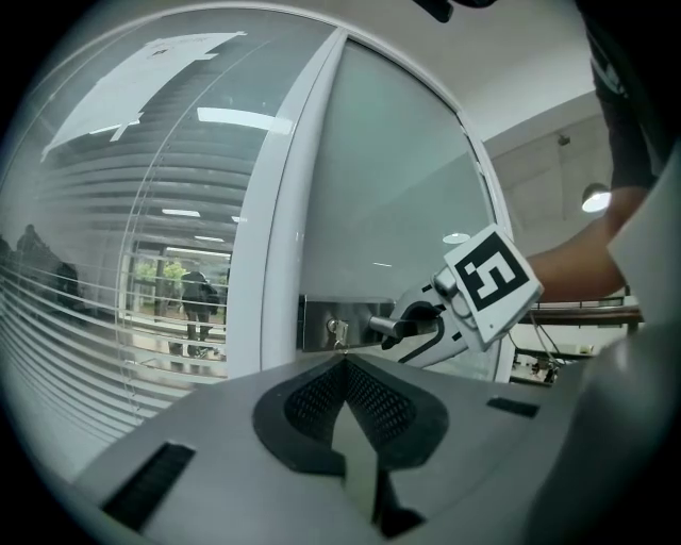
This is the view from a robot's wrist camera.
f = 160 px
<question>Please tell me the depth of the lever at (376, 326) as seen from the camera. Give it in cm. Just the number.</question>
<answer>21.0</answer>
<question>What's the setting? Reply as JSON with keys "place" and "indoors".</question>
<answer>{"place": "room or hallway with glass panels", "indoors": true}</answer>
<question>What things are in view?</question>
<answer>In view are a glass door with a metal lock and handle, window blinds, a gripper, a black-and-white square marker, a person's arm and a hanging lamp.</answer>
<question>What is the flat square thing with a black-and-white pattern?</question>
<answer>It is a printed fiducial marker, the kind used for visual tracking.</answer>
<question>i need the depth for pixel (326, 145)
Give it in cm. Just the number.</question>
<answer>23.2</answer>
